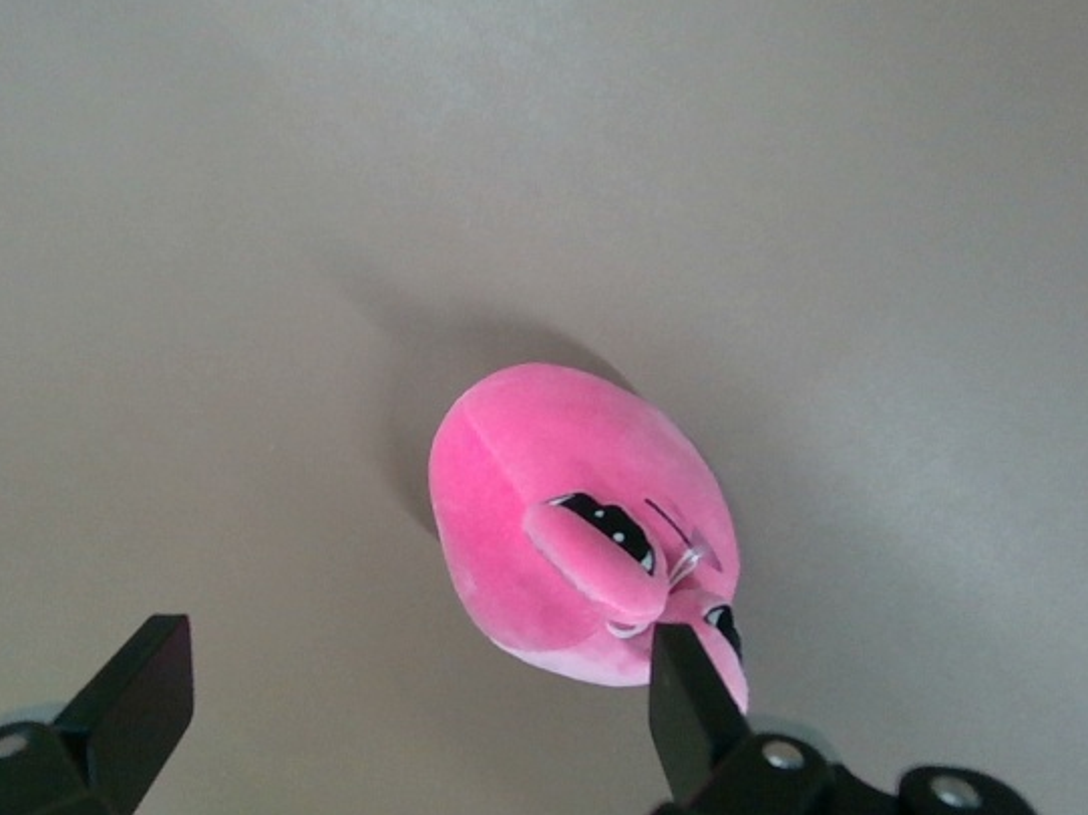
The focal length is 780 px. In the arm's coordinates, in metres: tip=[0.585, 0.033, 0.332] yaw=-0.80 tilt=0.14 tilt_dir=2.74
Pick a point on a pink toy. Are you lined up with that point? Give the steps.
Pink toy: at (582, 516)
Going straight down, the gripper lands at: (506, 442)
Offset right in the picture ≈ 0.036 m
Offset up in the picture ≈ -0.018 m
Picture right, in the arm's axes = (cos(yaw), sin(yaw)) = (cos(-0.80), sin(-0.80)) = (0.697, -0.717)
Picture up, in the arm's axes = (-sin(yaw), cos(yaw)) = (0.717, 0.697)
Move = offset right · picture right + offset up · picture up = 0.036 · (0.697, -0.717) + (-0.018) · (0.717, 0.697) = (0.012, -0.038) m
Goal = tip + move = (0.585, 0.033) + (0.012, -0.038) = (0.597, -0.005) m
Length of the move = √(0.012² + (-0.038)²) = 0.040 m
Lined up (within 0.02 m)? 0.040 ≥ 0.02, so no
